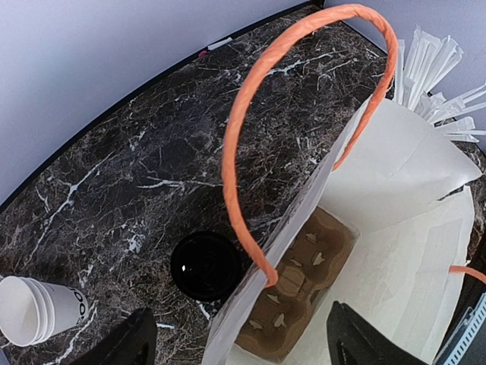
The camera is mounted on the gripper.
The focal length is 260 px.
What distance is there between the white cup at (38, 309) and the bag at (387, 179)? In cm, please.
39 cm.
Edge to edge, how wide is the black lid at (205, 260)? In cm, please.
9 cm.
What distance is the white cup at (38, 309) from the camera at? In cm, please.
21 cm.
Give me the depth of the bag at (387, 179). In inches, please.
8 in.
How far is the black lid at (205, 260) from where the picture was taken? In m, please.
0.33 m.
